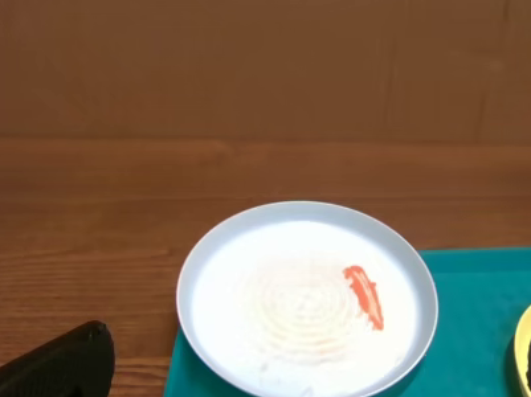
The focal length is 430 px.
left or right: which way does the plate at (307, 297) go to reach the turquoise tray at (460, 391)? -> Right
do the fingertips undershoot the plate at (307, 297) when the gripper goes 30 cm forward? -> No
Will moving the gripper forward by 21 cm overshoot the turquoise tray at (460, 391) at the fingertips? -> Yes
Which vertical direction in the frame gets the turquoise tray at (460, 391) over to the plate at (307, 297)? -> Up
